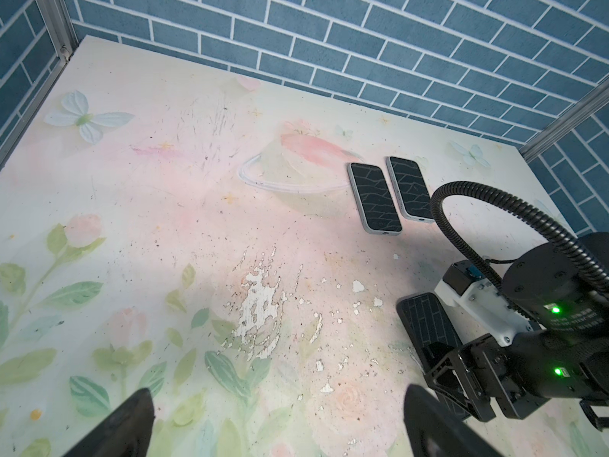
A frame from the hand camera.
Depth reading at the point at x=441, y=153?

68.8 cm

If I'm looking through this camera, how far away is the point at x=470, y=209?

59.8 cm

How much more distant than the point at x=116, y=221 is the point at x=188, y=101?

16.6 cm

